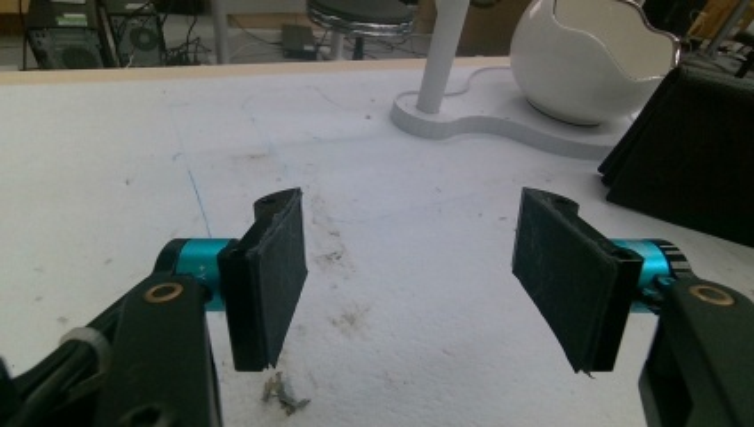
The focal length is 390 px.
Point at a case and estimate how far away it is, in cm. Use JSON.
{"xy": [690, 161], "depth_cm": 25.5}
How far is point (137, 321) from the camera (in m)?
0.061
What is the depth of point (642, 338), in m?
0.194
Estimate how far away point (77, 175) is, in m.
0.219
